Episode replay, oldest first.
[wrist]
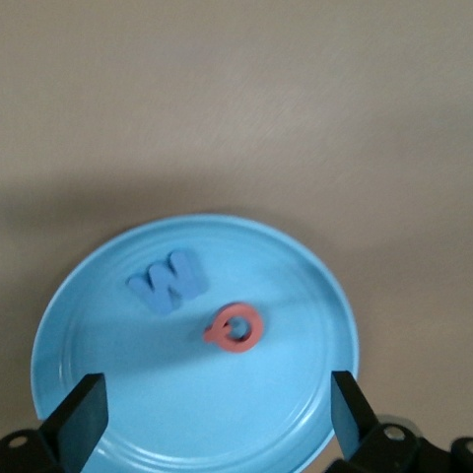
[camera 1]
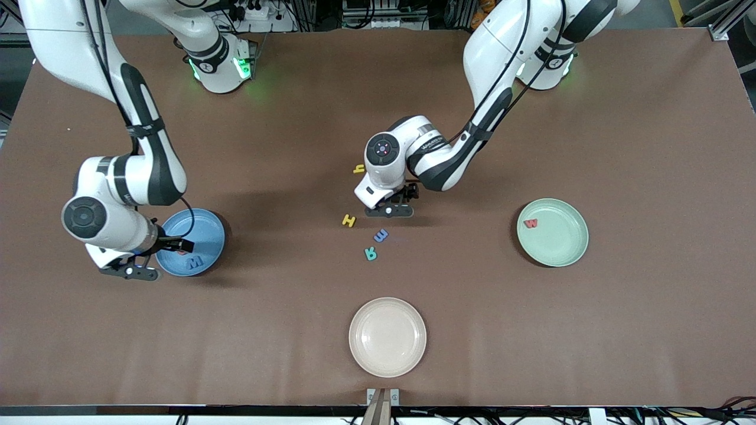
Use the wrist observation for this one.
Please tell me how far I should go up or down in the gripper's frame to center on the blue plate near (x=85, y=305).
1.1 centimeters up
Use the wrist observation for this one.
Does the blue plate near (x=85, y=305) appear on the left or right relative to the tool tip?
left
